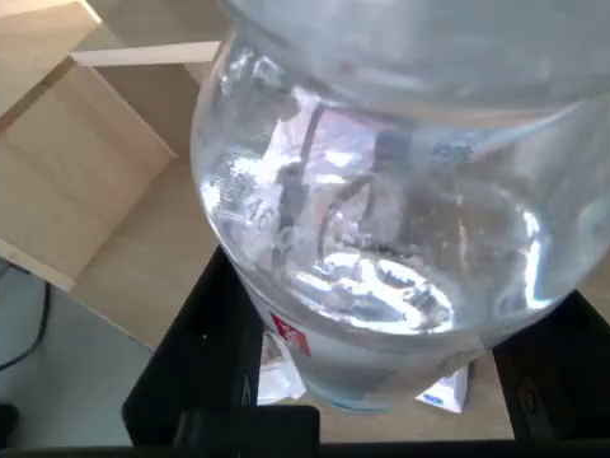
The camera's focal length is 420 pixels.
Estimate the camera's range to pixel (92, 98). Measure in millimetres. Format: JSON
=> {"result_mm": 711}
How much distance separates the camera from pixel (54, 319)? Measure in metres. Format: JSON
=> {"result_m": 2.054}
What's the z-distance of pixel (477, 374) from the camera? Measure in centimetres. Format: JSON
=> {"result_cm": 41.3}
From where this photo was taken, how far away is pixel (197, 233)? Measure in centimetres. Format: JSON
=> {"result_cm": 72.9}
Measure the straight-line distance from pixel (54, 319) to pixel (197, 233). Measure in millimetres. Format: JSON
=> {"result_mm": 1723}
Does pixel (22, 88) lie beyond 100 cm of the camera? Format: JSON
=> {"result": false}
